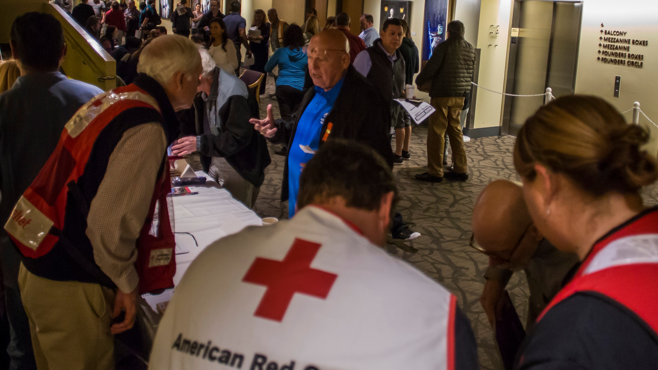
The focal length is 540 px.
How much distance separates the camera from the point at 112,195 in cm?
145

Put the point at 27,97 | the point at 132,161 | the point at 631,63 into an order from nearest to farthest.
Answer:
the point at 132,161 < the point at 27,97 < the point at 631,63

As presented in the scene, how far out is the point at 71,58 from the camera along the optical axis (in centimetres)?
438

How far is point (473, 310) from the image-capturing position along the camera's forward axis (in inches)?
128

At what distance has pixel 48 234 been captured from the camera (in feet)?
4.97

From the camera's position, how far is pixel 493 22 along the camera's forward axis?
7660 mm

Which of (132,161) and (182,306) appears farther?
(132,161)

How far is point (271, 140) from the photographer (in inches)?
122

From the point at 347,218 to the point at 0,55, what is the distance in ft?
12.6

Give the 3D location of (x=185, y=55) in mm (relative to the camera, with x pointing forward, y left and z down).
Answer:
(1740, 459, -415)

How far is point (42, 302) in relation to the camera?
1586 mm

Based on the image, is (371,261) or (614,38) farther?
(614,38)

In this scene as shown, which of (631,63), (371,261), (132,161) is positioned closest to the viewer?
(371,261)

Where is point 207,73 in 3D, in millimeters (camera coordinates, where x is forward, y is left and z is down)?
(3127, 700, -640)

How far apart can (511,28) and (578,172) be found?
7519 millimetres

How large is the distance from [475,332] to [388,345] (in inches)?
95.3

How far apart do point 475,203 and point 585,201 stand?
46 centimetres

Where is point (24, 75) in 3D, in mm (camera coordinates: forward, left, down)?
(2209, 1238, -445)

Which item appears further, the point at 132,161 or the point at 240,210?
the point at 240,210

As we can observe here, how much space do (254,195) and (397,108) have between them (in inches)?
116

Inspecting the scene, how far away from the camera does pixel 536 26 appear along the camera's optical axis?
775 centimetres

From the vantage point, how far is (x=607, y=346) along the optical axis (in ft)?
2.76

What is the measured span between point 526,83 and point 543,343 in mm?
7805
